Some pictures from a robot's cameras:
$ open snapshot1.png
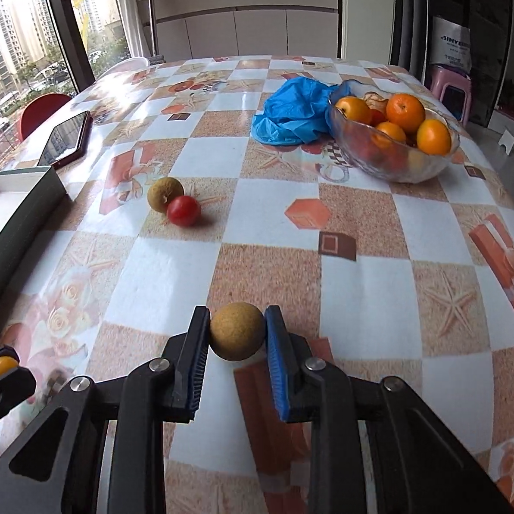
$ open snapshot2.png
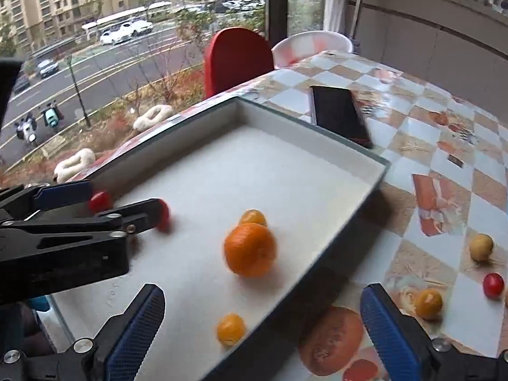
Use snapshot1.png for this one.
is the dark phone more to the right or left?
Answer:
left
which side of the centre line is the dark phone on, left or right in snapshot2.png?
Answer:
right
